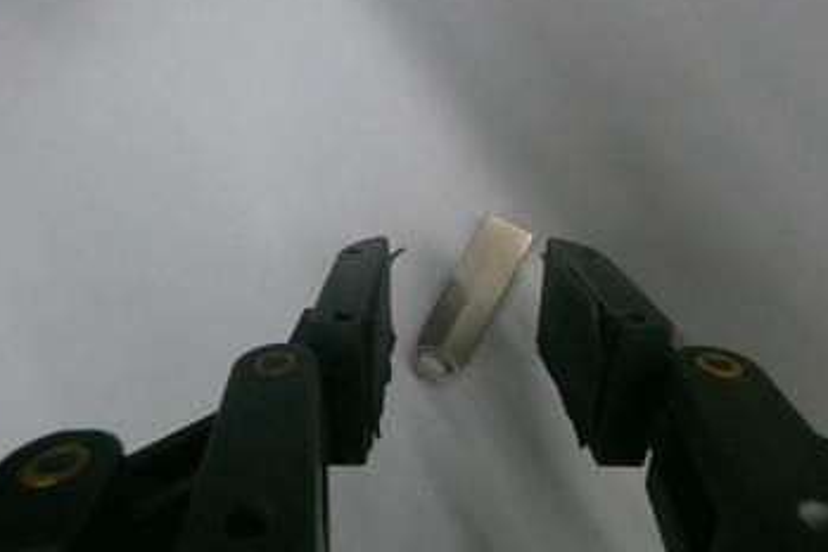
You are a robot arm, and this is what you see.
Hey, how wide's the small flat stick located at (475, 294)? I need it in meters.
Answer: 0.012m
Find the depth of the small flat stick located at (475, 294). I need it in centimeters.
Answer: 11.8cm
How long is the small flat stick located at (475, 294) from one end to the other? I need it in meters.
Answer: 0.040m
